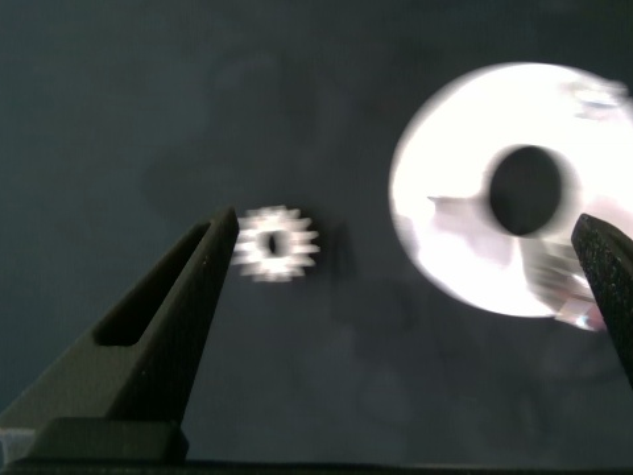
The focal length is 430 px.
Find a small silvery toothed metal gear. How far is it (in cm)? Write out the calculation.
Position in the image: (274, 246)
Edge pixels: (272, 281), (279, 207)
Span in pixels = √((279 − 272)² + (281 − 207)²) = 74 px
Physical span ≈ 4.1 cm
Depth = focal length × physical span / span in pixels = 430 × 4.1 / 74 = 23.8 cm
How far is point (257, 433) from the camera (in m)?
0.267
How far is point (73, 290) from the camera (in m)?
0.273
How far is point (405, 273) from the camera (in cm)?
24.7
